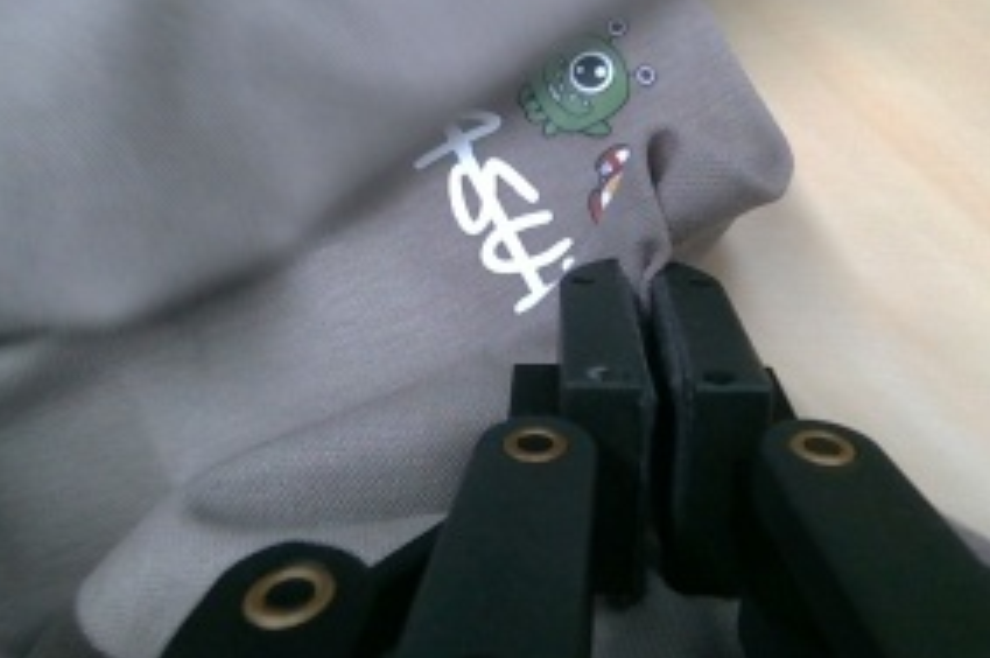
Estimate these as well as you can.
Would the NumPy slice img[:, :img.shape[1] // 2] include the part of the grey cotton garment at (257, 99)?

yes

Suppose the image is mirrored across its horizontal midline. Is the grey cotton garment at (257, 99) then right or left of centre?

left

